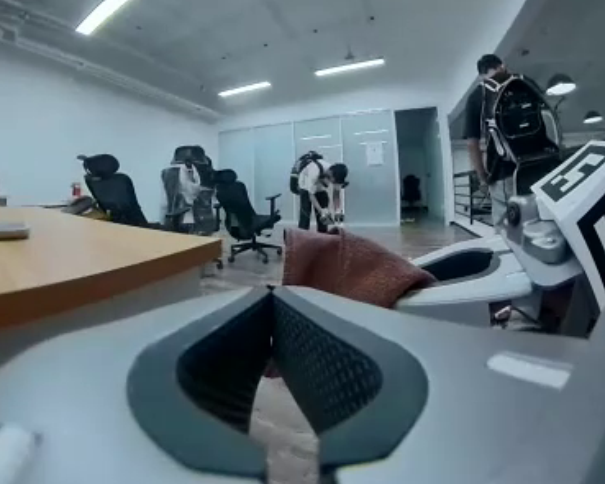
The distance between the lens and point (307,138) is 5.09 m.
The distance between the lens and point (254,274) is 2.35 m.
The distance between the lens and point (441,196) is 4.68 m.
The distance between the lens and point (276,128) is 5.20 m.
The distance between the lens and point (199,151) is 2.03 m.
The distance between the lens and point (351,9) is 2.86 m.
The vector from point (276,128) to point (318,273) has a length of 5.67 m.
